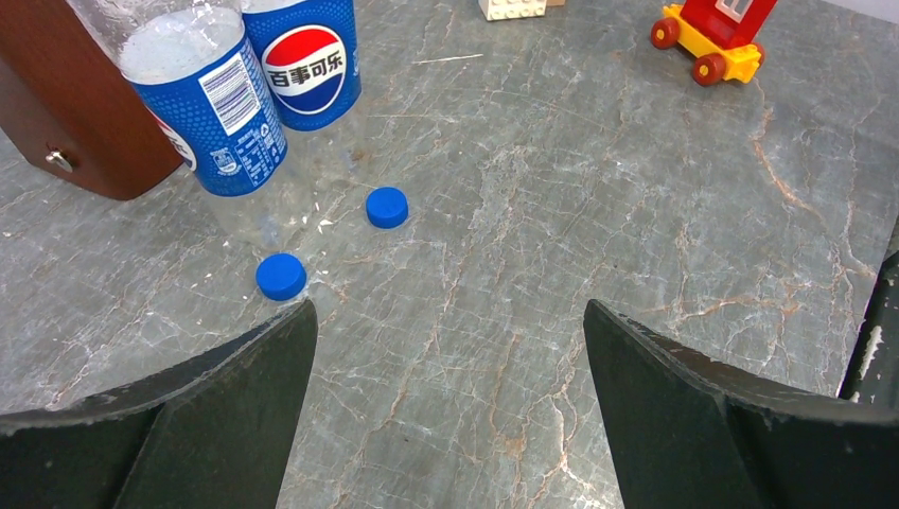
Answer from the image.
If a photographer sorted just the blue cap @ (279, 273) and the bottle @ (173, 41) into near and far layers, would the bottle @ (173, 41) go in the foreground or the background? -> The foreground.
To crop the blue cap @ (279, 273) out of the photo while keeping the bottle @ (173, 41), which edge should you trim from: bottom or top? -> Bottom.
Would the right arm have the shorter reach to the blue cap @ (279, 273), if arms stood at the photo's left and right edges? -> No.
